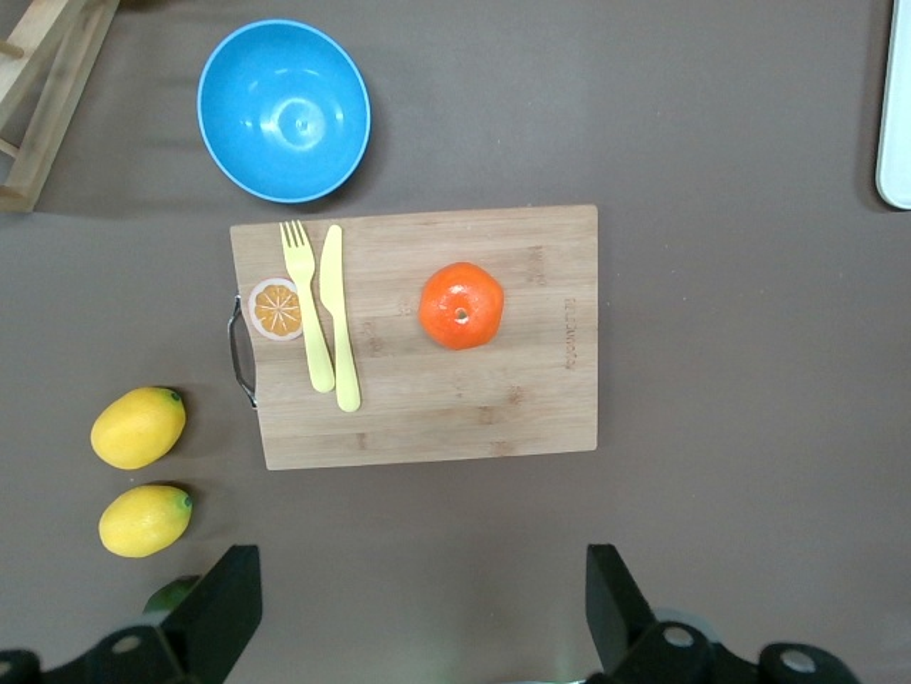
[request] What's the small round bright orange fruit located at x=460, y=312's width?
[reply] ~7.0 centimeters
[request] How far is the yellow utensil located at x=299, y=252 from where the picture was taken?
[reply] ~49.1 centimeters
